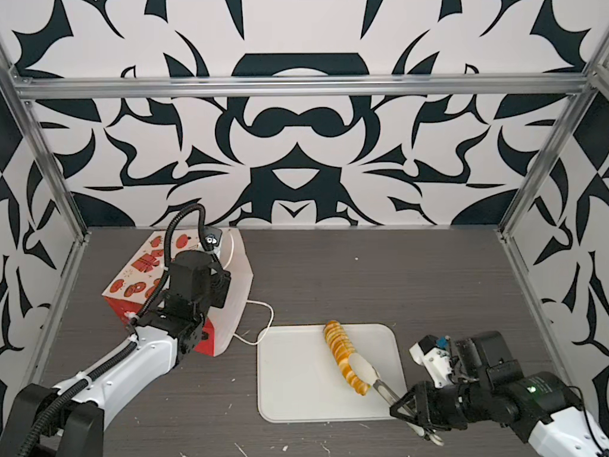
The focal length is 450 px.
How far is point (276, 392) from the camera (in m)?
0.920
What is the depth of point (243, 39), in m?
0.893
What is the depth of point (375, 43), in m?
0.902
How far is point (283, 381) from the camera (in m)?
0.937
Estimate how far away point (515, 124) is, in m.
1.036
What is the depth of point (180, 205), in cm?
119.5
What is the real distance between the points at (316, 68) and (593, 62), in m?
0.560
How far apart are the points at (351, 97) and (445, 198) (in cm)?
39.9
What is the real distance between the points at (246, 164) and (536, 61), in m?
0.663
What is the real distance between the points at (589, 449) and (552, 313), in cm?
69.2
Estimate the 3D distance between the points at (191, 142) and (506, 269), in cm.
87.1
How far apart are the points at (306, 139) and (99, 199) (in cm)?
57.8
